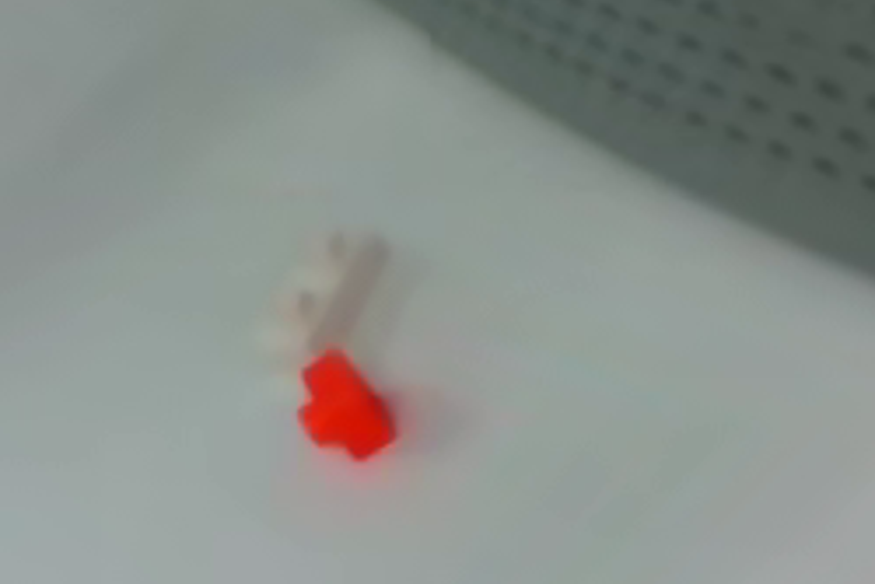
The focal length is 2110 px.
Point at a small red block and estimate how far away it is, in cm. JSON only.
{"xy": [341, 403], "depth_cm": 40.5}
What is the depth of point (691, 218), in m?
0.405
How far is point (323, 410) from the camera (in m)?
0.408
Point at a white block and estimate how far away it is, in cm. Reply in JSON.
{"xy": [334, 278], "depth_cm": 44.1}
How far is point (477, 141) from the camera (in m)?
0.457
